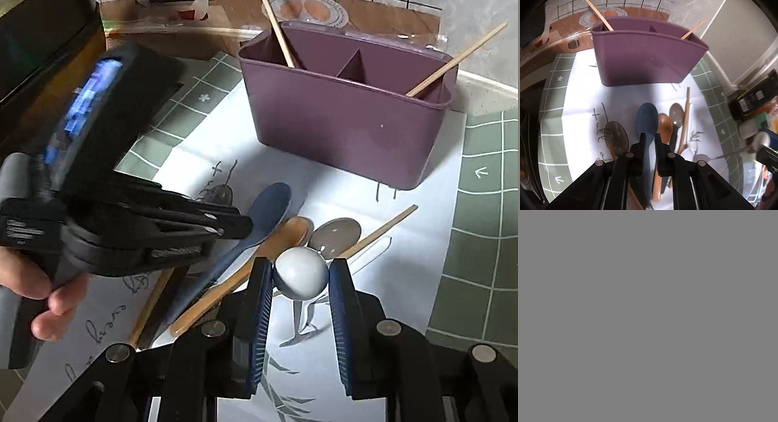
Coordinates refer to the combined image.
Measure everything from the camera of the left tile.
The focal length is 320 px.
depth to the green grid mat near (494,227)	22.7 centimeters.
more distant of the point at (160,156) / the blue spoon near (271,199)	The point at (160,156).
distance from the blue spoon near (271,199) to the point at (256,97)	9.5 centimeters.
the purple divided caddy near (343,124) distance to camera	25.0 centimeters.
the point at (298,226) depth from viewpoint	26.4 centimeters.
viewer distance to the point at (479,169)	26.4 centimeters.
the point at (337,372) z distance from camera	20.4 centimeters.
